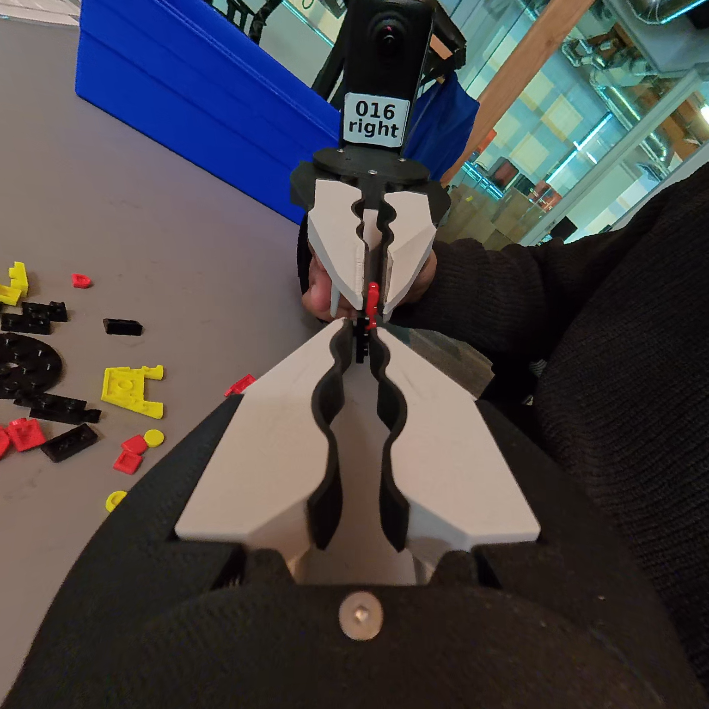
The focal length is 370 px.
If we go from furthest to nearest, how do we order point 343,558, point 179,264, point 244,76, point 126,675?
point 244,76, point 179,264, point 343,558, point 126,675

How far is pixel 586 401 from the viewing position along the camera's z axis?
0.260 metres

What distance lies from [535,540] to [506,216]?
16.072ft

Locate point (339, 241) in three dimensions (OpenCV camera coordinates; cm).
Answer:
(-0.7, -4.9, 16.1)

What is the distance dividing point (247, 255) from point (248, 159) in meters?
0.127

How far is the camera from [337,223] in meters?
0.170

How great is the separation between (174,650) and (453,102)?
6.922 feet

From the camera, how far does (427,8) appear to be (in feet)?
0.616

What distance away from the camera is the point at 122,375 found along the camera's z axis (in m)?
0.180

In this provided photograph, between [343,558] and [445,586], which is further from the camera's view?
[343,558]

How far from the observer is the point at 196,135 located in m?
0.367

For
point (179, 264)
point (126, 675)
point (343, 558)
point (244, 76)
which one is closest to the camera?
point (126, 675)

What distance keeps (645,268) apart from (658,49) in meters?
4.519

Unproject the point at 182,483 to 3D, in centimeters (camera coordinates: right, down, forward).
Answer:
(-3.4, 2.5, 7.3)

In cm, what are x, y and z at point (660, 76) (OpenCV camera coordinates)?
(271.0, -247.0, 324.9)

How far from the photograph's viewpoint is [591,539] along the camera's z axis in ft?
0.203

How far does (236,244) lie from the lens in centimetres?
33.2

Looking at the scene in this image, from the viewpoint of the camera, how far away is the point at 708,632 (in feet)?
0.523

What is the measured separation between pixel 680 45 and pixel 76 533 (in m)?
4.923

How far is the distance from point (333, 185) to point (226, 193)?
23.1cm

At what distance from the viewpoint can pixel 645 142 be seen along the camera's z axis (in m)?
3.694

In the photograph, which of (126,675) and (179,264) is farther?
(179,264)
